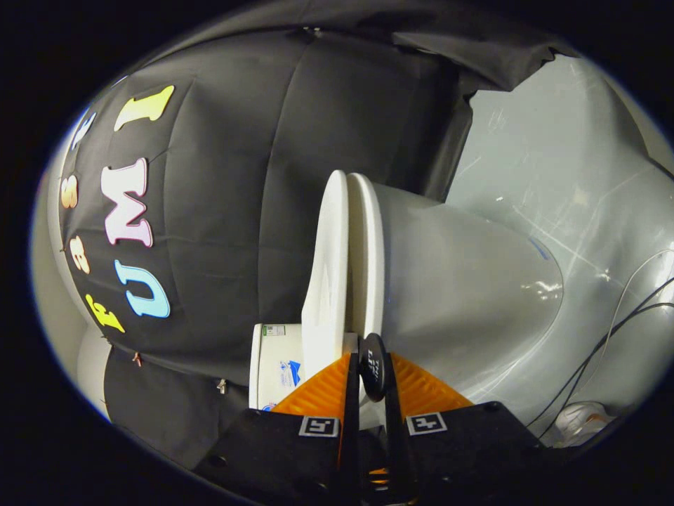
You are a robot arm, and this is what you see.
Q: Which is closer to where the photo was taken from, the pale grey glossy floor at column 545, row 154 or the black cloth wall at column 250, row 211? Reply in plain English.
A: The nearer to the camera, of the pale grey glossy floor at column 545, row 154 and the black cloth wall at column 250, row 211, is the pale grey glossy floor.
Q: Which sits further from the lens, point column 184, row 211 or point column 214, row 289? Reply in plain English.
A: Measured from the camera, the farther of point column 214, row 289 and point column 184, row 211 is point column 214, row 289.
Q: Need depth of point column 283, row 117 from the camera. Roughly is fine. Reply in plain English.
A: The image puts point column 283, row 117 at a depth of 530 mm.
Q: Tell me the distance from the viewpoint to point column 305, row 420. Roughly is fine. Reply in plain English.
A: The camera is separated from point column 305, row 420 by 66 mm.
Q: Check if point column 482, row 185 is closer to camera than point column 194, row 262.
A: Yep
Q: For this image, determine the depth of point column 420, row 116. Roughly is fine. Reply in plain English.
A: The distance from the camera to point column 420, row 116 is 565 mm.
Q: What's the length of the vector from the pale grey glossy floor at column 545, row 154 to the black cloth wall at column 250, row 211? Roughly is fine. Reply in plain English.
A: distance from the pale grey glossy floor at column 545, row 154 to the black cloth wall at column 250, row 211 is roughly 793 mm
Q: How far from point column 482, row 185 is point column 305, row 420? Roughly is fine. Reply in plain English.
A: Straight-line distance, point column 305, row 420 to point column 482, row 185: 668 mm.
